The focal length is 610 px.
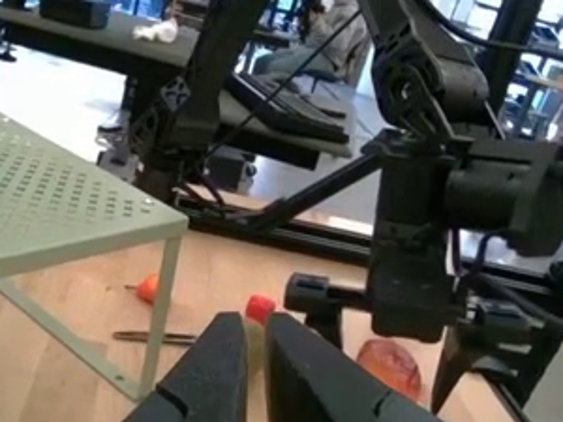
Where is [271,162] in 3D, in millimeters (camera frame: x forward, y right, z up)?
(1194, -25, 94)

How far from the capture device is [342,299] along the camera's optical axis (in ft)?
1.590

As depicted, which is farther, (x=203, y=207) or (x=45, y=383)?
(x=203, y=207)

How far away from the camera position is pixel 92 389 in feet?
1.412

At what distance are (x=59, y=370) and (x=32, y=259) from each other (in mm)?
180

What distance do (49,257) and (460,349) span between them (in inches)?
12.52

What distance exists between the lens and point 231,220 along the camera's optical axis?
0.776 meters

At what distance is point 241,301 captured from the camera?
632mm

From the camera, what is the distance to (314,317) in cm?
48.1

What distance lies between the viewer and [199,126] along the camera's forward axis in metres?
0.724

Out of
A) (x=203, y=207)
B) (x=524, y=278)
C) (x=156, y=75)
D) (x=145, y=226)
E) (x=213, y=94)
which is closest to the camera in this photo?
(x=145, y=226)

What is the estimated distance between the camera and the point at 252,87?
1218 millimetres

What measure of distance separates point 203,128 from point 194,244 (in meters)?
0.140

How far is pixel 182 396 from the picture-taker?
72mm

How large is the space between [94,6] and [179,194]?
0.593 meters

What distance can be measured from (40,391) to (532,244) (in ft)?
1.131

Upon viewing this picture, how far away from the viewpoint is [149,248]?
0.675 metres

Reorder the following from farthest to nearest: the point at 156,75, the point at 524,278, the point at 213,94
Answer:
the point at 156,75, the point at 524,278, the point at 213,94

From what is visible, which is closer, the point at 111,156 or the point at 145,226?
the point at 145,226

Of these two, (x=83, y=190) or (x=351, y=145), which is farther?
(x=351, y=145)

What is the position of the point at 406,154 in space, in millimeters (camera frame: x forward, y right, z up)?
(461, 88, 41)

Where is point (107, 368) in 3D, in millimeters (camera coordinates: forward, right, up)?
(456, -135, -123)

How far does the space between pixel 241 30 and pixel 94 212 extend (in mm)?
362
